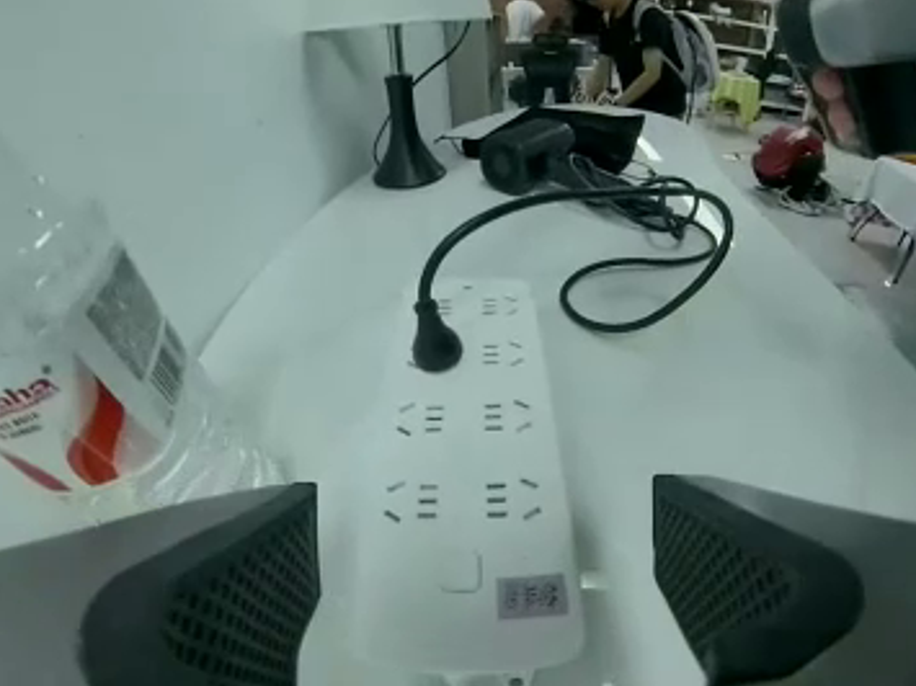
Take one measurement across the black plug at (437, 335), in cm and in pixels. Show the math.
Actual span: about 3.6 cm
Endpoints: (437, 305), (437, 370)
Span in pixels = 370 - 305 = 65 px
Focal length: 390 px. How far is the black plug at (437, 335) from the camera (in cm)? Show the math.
Depth = focal length * actual span / span in pixels = 390 * 3.6 / 65 = 21.6 cm
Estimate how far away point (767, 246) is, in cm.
35.4
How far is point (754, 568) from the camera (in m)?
0.049
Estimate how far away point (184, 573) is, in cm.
4.0
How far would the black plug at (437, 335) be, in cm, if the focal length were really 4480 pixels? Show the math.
Depth = focal length * actual span / span in pixels = 4480 * 3.6 / 65 = 248.1 cm
